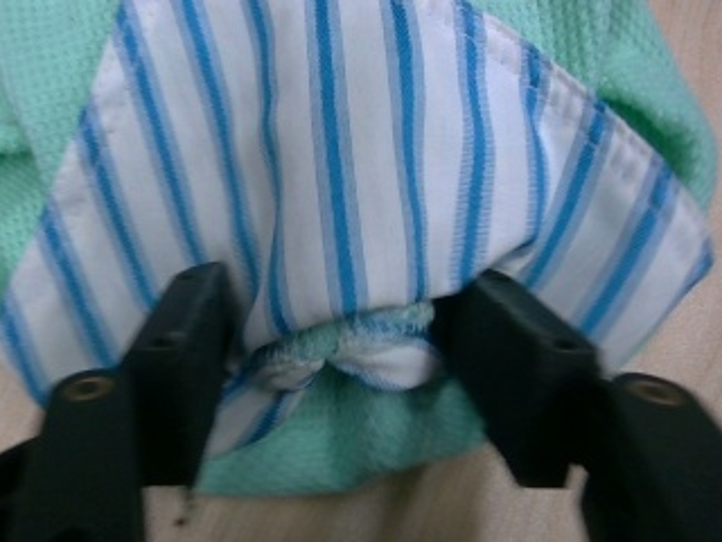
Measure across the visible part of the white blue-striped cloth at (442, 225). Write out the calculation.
Real size ≈ 12.5 cm
Edge pixels: (39, 225), (705, 225)
Size in pixels = 705 - 39 = 666 px
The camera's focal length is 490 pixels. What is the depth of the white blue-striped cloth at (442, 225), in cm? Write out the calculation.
Depth = focal length · real size / size in pixels = 490 · 12.5 / 666 = 9.2 cm
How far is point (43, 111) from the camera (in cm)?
9.9
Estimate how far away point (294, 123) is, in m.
0.088
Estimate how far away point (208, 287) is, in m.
0.085
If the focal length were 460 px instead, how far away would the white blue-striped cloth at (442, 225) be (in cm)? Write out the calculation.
Depth = focal length · real size / size in pixels = 460 · 12.5 / 666 = 8.6 cm
